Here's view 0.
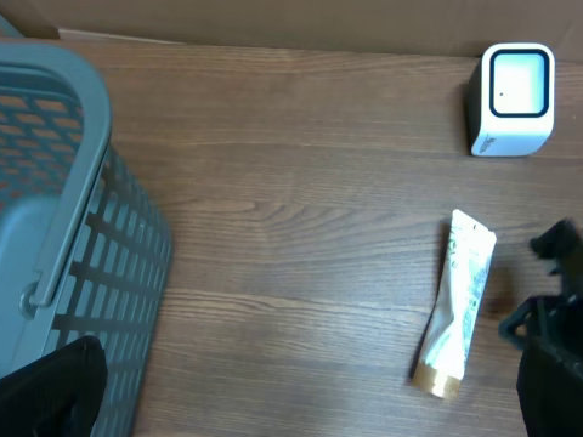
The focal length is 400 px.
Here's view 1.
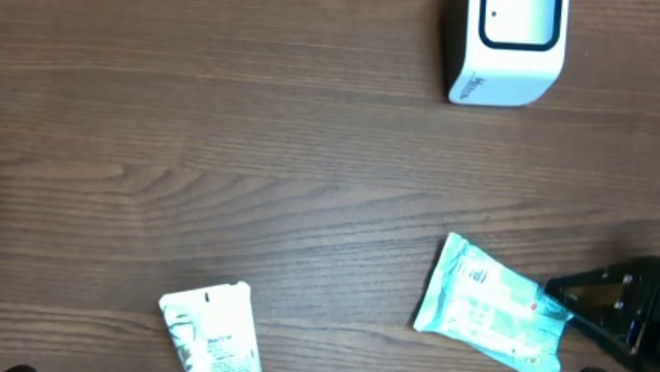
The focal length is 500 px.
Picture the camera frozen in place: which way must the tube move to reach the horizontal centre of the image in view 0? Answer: Left.
